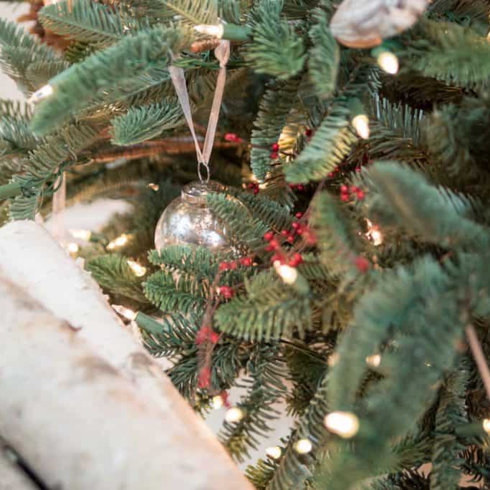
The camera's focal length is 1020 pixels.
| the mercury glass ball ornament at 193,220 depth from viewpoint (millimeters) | 832 |
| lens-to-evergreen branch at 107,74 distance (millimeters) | 665 |
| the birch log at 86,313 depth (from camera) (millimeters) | 706 |
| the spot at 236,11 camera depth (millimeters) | 771 |
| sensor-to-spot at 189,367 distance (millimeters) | 774 |
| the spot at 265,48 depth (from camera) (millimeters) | 697 |
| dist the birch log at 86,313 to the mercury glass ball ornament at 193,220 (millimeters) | 160 |
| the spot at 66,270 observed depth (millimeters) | 741 |
